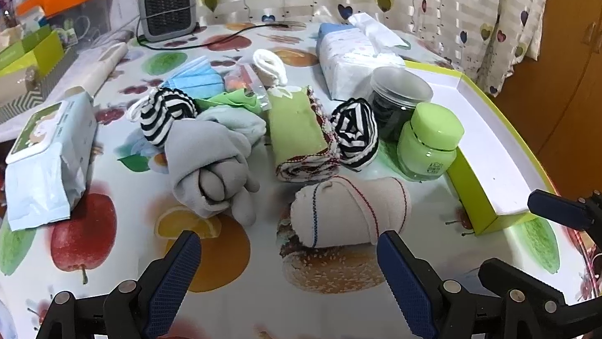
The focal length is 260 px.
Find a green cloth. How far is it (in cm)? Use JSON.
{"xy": [296, 132], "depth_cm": 20.9}
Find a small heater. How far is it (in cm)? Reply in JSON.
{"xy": [167, 3], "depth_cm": 39.2}
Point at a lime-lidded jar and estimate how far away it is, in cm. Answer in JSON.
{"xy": [429, 139], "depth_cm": 19.0}
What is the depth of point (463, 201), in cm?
20.3
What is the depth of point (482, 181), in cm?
22.2
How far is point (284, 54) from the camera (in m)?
0.392
